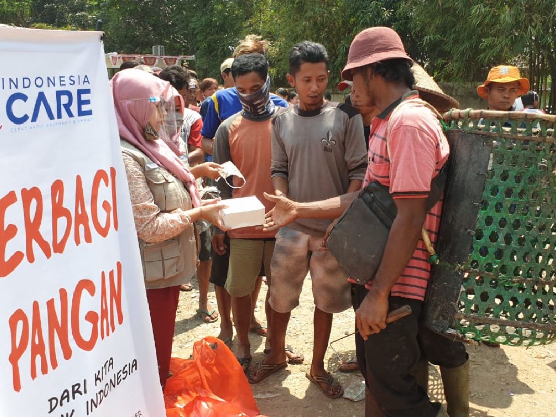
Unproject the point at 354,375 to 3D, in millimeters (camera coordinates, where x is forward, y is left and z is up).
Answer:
(3411, -504, -1096)

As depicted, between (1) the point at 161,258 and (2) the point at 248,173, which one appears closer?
(1) the point at 161,258

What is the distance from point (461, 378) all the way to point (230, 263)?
5.14 feet

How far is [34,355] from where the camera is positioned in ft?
4.79

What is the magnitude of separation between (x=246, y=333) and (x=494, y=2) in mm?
8644

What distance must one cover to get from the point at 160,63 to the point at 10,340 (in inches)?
654

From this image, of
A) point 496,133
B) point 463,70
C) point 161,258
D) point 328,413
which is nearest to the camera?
point 496,133

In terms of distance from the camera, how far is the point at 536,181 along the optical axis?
1.92 metres

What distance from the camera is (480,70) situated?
41.6 feet

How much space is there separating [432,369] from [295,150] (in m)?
1.72

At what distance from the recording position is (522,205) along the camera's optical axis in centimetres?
193

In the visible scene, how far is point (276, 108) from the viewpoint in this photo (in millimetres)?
3495

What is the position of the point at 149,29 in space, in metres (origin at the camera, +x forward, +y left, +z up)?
(29.63, 7.28, 10.17)

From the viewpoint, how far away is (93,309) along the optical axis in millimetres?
1684

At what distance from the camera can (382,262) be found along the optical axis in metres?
2.02

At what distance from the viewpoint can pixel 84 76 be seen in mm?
1705

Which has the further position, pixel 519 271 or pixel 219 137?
pixel 219 137

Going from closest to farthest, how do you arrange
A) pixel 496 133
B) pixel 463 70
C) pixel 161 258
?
pixel 496 133, pixel 161 258, pixel 463 70

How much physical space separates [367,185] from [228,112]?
2232 mm

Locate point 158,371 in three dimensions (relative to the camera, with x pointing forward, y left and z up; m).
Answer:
(2.09, 0.48, -0.65)

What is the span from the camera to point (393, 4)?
13509 mm

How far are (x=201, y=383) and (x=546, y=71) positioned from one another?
1108cm

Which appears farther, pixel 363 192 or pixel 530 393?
pixel 530 393
